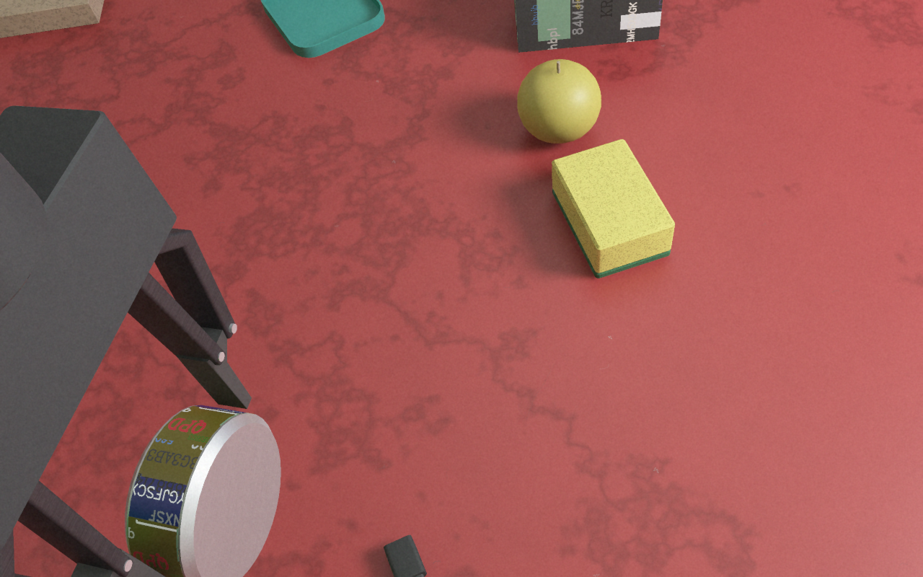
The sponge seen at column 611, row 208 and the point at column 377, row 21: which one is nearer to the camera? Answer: the sponge seen at column 611, row 208
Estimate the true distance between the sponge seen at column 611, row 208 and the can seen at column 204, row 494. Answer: about 14 inches
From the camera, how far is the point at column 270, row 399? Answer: about 24 inches
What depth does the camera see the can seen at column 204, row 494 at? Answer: about 15 inches
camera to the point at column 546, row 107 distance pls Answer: about 26 inches
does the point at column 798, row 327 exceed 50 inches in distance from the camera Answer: no
